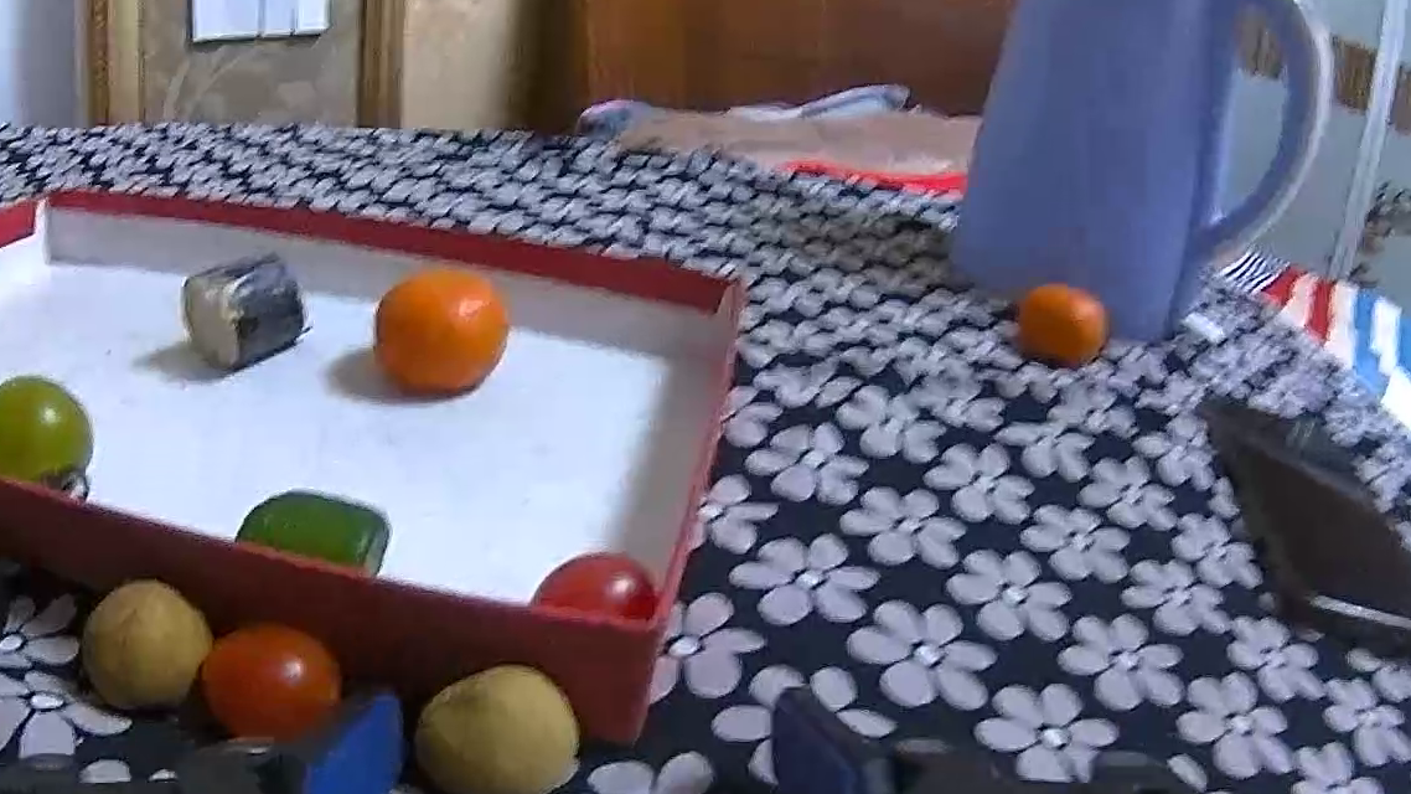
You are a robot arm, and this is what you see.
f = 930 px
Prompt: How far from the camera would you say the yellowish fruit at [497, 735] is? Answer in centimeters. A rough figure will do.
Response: 16 cm.

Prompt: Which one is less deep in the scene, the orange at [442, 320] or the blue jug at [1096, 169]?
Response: The orange.

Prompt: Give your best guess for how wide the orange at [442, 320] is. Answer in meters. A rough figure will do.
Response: 0.04 m.

